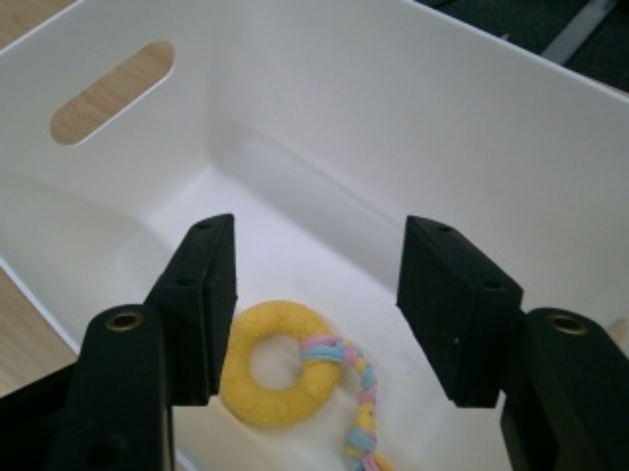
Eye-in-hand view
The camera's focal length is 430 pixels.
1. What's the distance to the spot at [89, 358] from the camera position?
Roughly 5.9 centimetres.
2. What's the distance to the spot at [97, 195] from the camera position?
Roughly 24.5 centimetres.
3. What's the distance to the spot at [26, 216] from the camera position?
Roughly 20.0 centimetres.
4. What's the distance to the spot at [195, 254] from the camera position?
Roughly 8.4 centimetres.
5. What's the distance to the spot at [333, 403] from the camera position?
Roughly 24.3 centimetres.
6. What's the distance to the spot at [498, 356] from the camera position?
Roughly 7.7 centimetres.
